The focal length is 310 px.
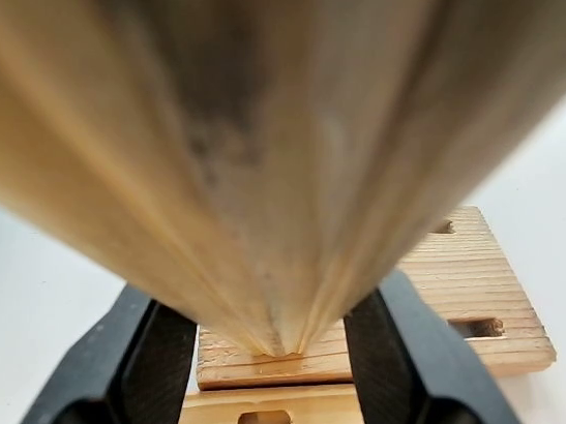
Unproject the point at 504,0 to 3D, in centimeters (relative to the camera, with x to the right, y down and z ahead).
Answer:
(2.4, -2.3, 3.6)

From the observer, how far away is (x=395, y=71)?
0.126 ft

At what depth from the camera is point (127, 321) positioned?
2.47 inches

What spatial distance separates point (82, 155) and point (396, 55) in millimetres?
41

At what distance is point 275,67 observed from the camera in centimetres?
3.7

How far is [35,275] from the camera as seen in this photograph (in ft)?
0.78

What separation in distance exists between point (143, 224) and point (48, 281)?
0.25 meters

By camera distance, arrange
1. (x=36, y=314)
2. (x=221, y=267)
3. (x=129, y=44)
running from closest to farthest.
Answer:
(x=129, y=44)
(x=221, y=267)
(x=36, y=314)

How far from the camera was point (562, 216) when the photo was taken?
310 mm

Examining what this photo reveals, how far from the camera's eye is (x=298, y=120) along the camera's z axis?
4.0 centimetres

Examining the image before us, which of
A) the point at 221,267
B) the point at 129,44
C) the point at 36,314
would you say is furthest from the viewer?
the point at 36,314

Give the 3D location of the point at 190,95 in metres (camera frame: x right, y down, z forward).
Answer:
(-0.011, -0.013, 0.038)

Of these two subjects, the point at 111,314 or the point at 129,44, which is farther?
the point at 111,314

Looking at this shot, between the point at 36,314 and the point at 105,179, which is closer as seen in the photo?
the point at 105,179

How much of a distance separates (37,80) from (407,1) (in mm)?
42

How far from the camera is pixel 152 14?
35mm

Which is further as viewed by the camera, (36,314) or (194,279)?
(36,314)

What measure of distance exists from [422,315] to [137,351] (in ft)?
0.19

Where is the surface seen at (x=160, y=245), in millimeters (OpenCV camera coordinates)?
(-21, 6, 52)

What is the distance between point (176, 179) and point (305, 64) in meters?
0.02

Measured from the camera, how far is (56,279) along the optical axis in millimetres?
237

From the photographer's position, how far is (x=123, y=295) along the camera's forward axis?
0.07 m
